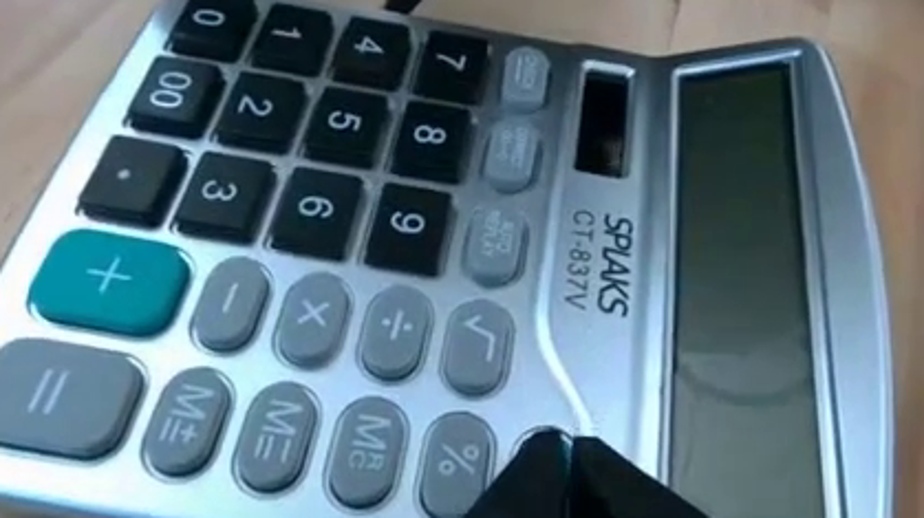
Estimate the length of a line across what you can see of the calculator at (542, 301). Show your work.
True span ≈ 15.0 cm
Opposite edges: (8, 253), (887, 333)
Apparent span = √((887 - 8)² + (333 - 253)²) = 883 px
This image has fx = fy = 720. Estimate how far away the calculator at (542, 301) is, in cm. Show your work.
Distance = focal length · true span / apparent span = 720 · 15.0 / 883 = 12.2 cm
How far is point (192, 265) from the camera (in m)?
0.12
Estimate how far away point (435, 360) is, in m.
0.12
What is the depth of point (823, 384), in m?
0.12
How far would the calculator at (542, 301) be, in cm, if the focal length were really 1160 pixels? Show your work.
Distance = focal length · true span / apparent span = 1160 · 15.0 / 883 = 19.7 cm
